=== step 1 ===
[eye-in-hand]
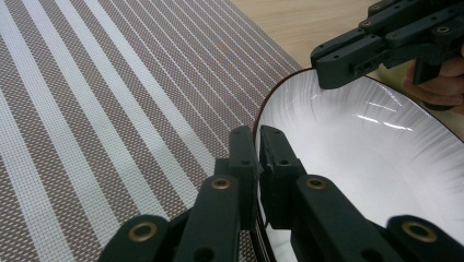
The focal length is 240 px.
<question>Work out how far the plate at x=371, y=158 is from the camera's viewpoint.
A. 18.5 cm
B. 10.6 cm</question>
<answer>A</answer>
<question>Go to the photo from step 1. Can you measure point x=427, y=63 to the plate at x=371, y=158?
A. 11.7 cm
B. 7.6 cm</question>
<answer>B</answer>
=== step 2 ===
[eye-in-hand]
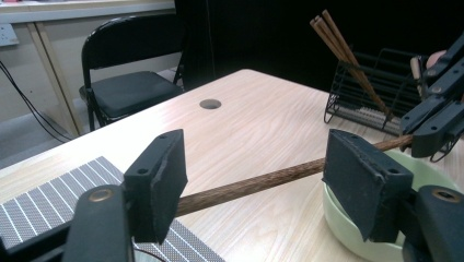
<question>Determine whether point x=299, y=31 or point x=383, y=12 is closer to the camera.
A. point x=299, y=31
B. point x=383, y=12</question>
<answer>B</answer>
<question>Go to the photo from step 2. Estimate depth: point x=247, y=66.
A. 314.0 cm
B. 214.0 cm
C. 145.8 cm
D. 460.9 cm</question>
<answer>C</answer>
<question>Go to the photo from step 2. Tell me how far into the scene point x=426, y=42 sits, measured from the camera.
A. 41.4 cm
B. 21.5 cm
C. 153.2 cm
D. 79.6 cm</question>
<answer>D</answer>
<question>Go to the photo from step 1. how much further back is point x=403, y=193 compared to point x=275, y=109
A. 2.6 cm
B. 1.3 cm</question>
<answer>A</answer>
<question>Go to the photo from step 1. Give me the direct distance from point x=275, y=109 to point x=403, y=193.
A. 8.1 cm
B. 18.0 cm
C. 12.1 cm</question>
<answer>C</answer>
